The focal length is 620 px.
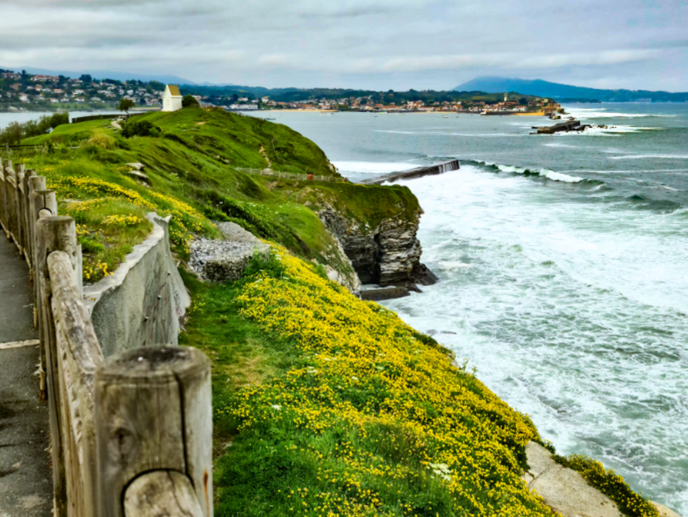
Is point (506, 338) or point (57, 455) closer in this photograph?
point (57, 455)

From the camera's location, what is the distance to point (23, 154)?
1298 inches

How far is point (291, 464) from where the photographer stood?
321 inches

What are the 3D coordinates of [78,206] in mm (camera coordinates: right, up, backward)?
(-5683, 1117, -13129)

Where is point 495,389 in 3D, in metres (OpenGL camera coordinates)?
(4.96, -4.27, -20.94)

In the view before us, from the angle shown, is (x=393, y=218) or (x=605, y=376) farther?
(x=393, y=218)

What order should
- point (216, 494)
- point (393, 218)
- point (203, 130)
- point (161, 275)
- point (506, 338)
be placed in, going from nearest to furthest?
point (216, 494), point (161, 275), point (506, 338), point (393, 218), point (203, 130)

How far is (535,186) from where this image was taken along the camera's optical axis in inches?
2945

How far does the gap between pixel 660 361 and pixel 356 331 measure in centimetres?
1457

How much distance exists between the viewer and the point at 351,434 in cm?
936

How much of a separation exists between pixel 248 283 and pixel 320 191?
29.7 metres

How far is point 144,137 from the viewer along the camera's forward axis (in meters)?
44.9

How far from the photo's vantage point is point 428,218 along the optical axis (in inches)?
2196

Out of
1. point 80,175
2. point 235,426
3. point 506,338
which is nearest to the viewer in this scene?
point 235,426

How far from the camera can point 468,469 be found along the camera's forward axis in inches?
394

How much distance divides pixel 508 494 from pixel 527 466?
240 centimetres

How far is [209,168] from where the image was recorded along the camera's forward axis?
44131 millimetres

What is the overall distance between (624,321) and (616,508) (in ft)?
60.7

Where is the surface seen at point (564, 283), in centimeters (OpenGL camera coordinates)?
(1186, -133, -3407)

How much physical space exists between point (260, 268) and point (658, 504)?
426 inches

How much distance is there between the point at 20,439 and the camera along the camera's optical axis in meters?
6.98

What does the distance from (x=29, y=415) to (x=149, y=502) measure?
6369 millimetres

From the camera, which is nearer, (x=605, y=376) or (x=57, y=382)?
(x=57, y=382)
